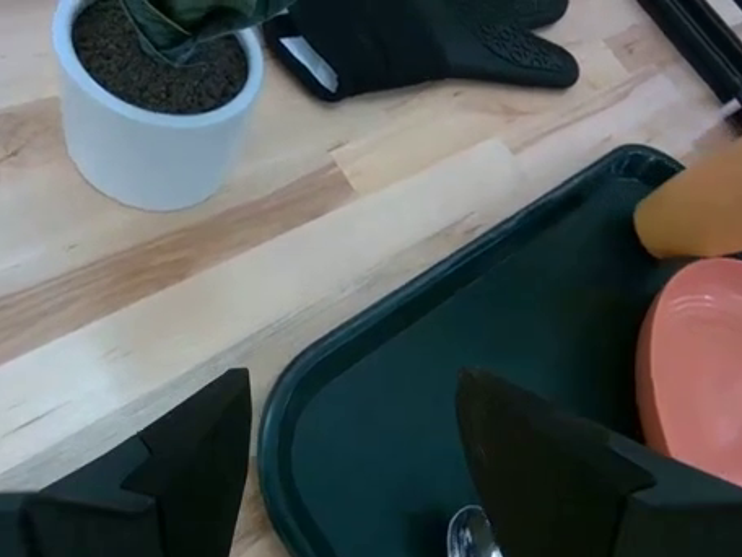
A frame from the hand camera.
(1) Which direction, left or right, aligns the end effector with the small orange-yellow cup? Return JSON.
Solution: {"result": "right"}
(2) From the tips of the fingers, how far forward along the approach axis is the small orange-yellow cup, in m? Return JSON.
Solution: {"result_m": 0.260}
